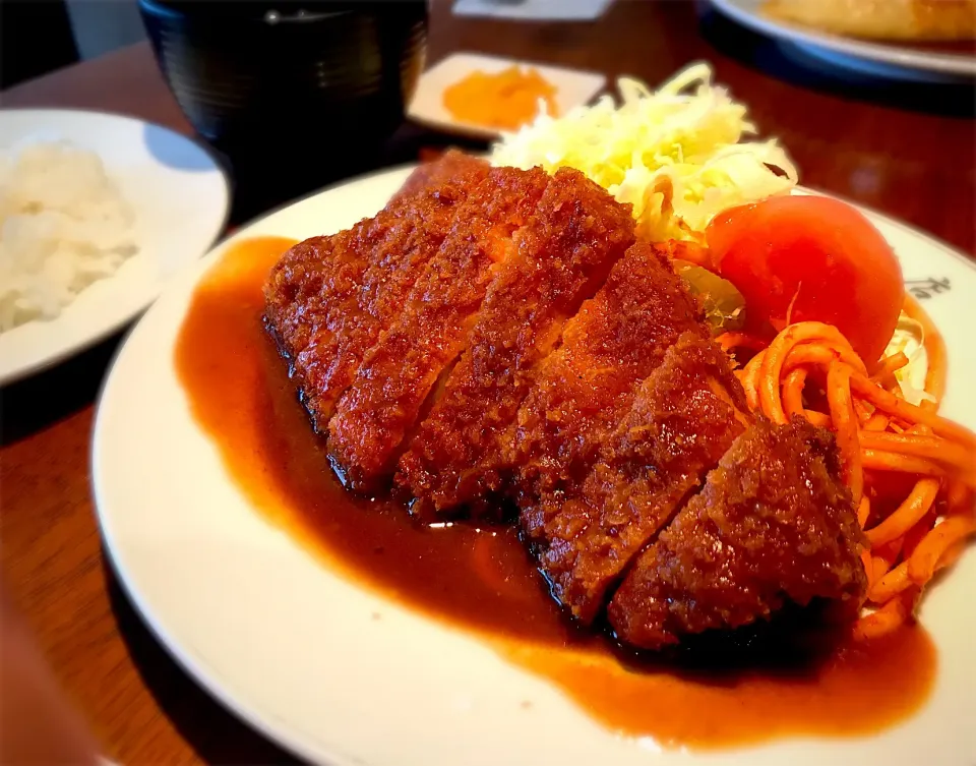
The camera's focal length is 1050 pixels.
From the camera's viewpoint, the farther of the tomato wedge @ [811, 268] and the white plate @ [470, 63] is the white plate.
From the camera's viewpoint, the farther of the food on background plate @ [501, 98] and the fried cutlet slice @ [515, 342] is the food on background plate.
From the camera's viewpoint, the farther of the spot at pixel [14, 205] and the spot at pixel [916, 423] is the spot at pixel [14, 205].
